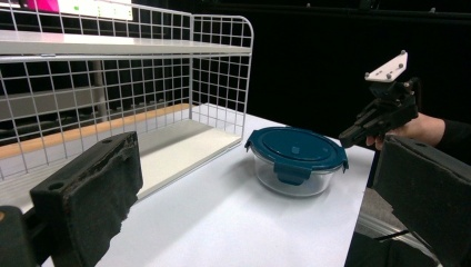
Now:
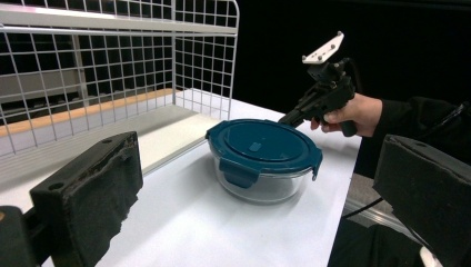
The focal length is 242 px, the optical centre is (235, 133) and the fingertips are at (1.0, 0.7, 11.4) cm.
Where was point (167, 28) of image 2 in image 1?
[185, 51]
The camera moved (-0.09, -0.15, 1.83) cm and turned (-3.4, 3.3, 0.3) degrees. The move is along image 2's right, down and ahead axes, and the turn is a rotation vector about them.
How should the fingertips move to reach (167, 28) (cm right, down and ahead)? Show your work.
Match in image 1: (185, 51)
Lens distortion: small
Without the rotation = (185, 51) rotated by (3.4, -3.3, -0.3) degrees = (168, 34)
Shift in y = 34 - 28 = 6 px, too small to triangulate
Depth ≈ 29.3 cm
Right of the camera = (x - centre x) × depth / focal length = (167 - 235) × 29.3 / 242 = -8.2 cm
Down from the camera = (y - centre y) × depth / focal length = (28 - 133) × 29.3 / 242 = -12.7 cm
Offset = (right, down, depth) - fingertips = (-8.2, -12.7, 29.3) - (1.0, 0.7, 11.4) = (-9.2, -13.4, 17.9) cm
Between the fingers? no
